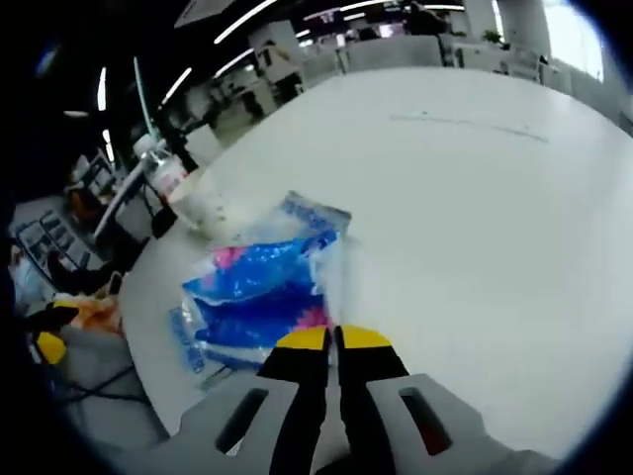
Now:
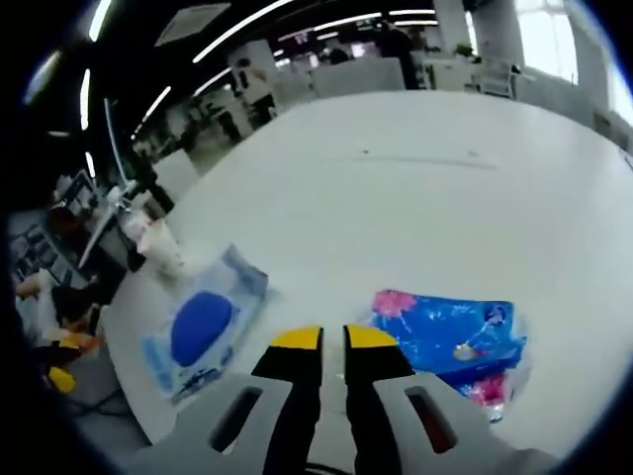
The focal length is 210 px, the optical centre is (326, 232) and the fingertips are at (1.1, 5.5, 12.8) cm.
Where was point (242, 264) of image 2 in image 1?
[311, 206]
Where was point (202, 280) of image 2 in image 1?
[250, 233]
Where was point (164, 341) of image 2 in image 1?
[197, 308]
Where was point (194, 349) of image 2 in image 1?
[241, 313]
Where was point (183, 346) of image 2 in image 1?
[225, 311]
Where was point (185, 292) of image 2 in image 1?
[228, 247]
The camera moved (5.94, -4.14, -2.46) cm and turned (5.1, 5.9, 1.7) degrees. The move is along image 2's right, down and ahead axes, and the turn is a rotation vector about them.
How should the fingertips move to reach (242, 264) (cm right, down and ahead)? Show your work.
In image 1: (311, 206)
Lens distortion: too large to triangulate
Estimated depth ≈ 23.1 cm
Right of the camera ≈ -9.9 cm
Down from the camera ≈ 3.8 cm
From the fingertips = (right, down, depth) − fingertips = (-9.9, 3.8, 23.1) − (1.1, 5.5, 12.8) = (-11.0, -1.7, 10.3) cm
Between the fingers? no
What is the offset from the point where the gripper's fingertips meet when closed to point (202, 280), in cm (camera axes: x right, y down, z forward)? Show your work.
In image 1: (250, 233)
Lens distortion: too large to triangulate
Estimated depth ≈ 23.6 cm
Right of the camera ≈ -16.4 cm
Down from the camera ≈ 6.3 cm
From the fingertips = (right, down, depth) − fingertips = (-16.4, 6.3, 23.6) − (1.1, 5.5, 12.8) = (-17.5, 0.8, 10.8) cm
Between the fingers? no
